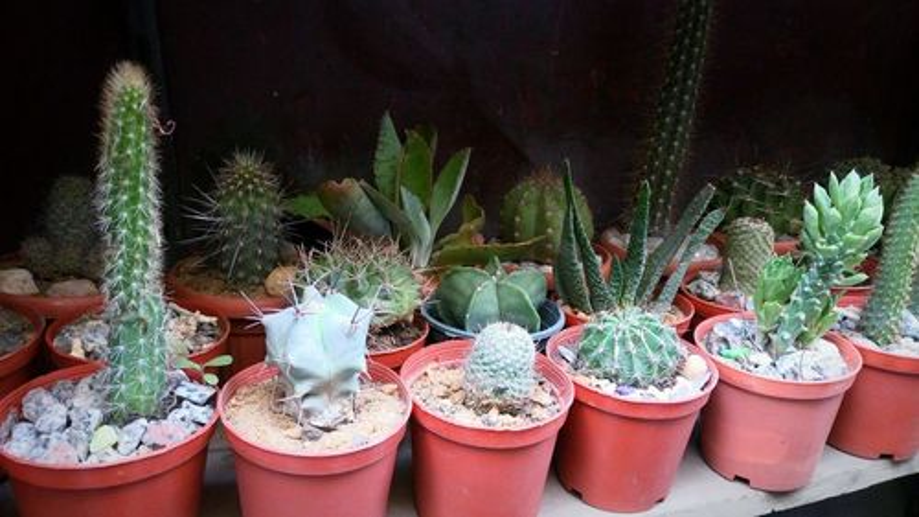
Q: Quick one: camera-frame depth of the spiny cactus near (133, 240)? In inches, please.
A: 22 inches
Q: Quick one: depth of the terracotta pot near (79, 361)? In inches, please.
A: 24 inches
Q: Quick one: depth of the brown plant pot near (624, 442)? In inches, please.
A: 25 inches
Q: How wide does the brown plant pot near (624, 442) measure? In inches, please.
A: 4 inches
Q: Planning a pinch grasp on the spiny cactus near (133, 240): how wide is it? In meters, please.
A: 0.02 meters
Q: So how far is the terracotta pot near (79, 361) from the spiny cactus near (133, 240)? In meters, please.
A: 0.09 meters
